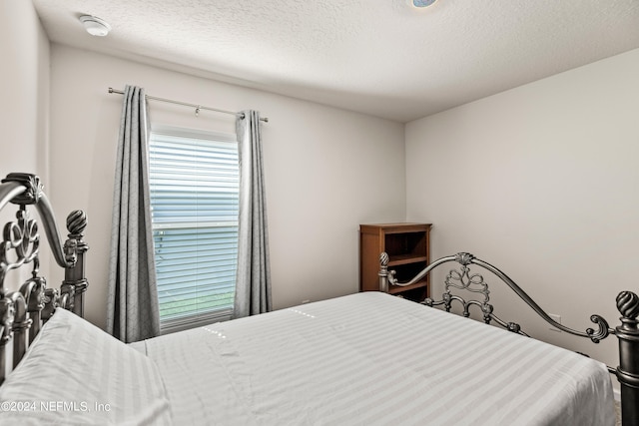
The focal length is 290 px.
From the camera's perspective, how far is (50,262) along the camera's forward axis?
1.95 meters

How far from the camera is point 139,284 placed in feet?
7.06

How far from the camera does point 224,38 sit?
1.92 meters

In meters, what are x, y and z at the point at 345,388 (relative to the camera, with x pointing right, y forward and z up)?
(0.10, 1.14, -0.69)

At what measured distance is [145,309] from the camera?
2.16 metres

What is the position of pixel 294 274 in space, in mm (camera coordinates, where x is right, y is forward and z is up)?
(-258, 2916, -627)

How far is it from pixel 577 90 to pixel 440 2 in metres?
1.66

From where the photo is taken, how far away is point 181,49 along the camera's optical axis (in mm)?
2047

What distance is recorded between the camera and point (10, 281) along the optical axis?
1269 millimetres

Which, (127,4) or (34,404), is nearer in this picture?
(34,404)

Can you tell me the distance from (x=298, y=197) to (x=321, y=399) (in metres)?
2.10

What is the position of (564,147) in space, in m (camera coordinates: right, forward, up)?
(2.07, 2.43, 0.56)

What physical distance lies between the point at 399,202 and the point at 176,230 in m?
2.67

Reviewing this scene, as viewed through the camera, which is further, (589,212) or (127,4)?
(589,212)

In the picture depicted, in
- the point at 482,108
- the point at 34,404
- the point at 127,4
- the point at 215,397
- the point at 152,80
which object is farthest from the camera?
the point at 482,108

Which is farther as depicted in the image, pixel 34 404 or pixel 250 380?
pixel 250 380

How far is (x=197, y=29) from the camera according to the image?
1.82 m

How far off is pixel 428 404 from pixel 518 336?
0.88 meters

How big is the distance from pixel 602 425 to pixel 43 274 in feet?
10.0

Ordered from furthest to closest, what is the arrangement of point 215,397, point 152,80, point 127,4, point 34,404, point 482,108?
point 482,108 > point 152,80 > point 127,4 > point 215,397 > point 34,404

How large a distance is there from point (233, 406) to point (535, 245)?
279 cm

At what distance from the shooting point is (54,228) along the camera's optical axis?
1.17 meters

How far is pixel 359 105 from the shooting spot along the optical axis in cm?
320
